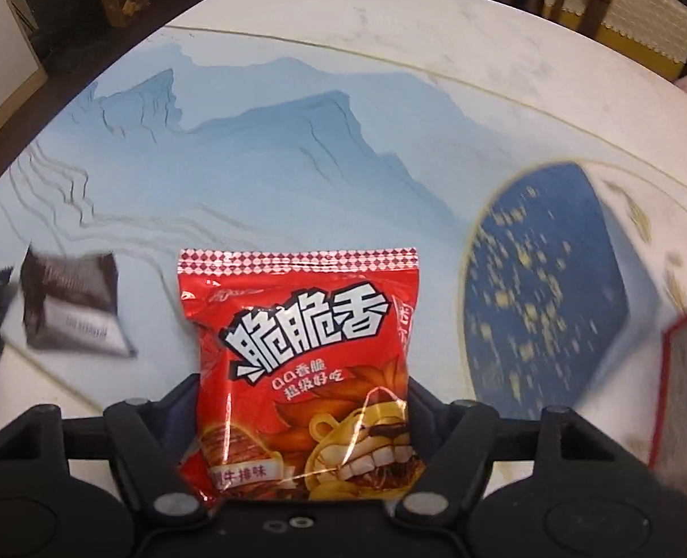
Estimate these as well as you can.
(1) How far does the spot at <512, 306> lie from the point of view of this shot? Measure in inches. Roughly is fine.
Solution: I'd say 8 in.
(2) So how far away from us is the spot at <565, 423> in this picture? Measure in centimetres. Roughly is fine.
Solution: 8 cm.
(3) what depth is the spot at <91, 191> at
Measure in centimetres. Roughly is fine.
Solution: The spot at <91, 191> sits about 22 cm away.
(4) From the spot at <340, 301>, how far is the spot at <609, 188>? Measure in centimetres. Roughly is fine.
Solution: Roughly 21 cm in a straight line.
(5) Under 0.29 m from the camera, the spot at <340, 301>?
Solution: Yes.
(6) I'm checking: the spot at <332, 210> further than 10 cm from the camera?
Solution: Yes.
